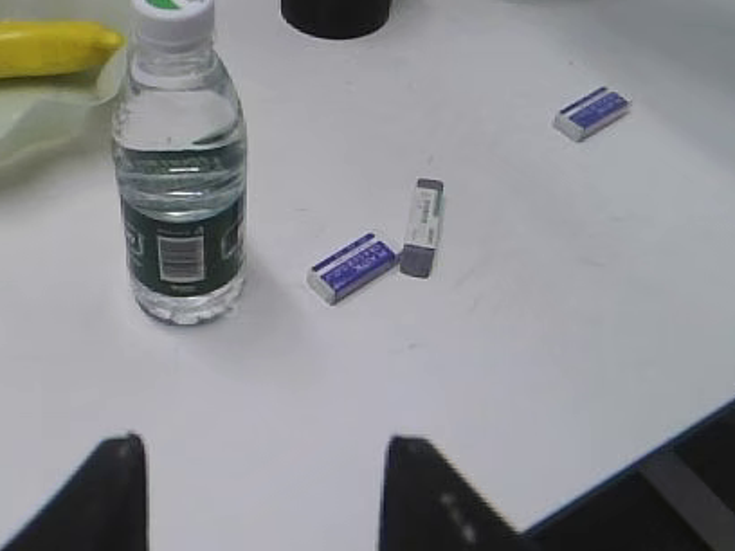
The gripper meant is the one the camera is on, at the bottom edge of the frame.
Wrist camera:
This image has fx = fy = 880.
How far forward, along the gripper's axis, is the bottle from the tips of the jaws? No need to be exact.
~0.25 m.
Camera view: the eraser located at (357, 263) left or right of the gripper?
Right.
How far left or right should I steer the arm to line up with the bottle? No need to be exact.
Left 0.03 m.
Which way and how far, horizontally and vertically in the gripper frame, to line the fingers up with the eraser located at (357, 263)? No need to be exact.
Right 0.05 m; down 0.09 m.
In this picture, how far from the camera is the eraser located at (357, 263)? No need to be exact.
~0.46 m.
